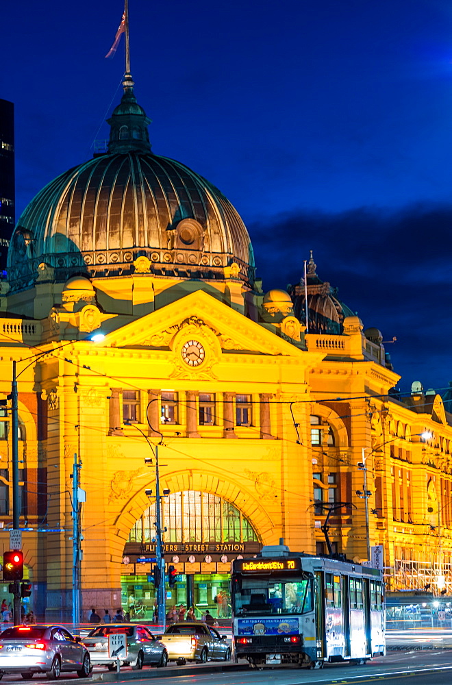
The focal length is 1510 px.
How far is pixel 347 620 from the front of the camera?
173 ft

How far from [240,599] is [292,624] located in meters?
2.25

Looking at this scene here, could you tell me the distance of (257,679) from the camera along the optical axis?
41656mm

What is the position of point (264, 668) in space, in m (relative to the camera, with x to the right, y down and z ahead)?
(1.29, 10.82, 50.28)

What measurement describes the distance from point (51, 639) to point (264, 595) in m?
7.79

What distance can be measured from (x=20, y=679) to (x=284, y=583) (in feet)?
30.3

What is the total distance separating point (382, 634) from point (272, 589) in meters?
10.2

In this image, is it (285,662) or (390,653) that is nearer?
(285,662)

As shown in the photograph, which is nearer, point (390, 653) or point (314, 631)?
point (314, 631)

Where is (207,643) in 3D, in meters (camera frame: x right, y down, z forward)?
(-0.72, 11.46, 57.59)

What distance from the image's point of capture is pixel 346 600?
53.2 meters

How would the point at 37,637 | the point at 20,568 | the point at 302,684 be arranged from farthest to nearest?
the point at 20,568 → the point at 37,637 → the point at 302,684

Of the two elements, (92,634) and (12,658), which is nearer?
(12,658)

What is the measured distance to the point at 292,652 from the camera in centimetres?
4866

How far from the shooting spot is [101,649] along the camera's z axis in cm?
5284

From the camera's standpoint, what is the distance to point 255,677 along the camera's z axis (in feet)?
141

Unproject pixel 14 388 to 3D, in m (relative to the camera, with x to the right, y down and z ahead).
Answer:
(-8.17, 1.79, 58.47)

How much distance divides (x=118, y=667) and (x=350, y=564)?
1185 cm

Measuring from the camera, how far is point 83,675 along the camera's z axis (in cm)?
4781

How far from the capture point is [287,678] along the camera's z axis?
1660 inches

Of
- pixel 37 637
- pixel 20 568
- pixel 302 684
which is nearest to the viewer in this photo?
pixel 302 684

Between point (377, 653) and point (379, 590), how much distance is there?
9.13 ft

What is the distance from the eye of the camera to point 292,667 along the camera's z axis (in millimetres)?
50000
